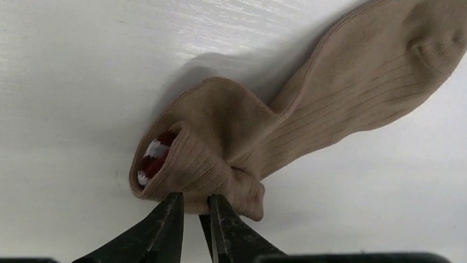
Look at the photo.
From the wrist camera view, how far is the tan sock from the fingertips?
0.130 metres.
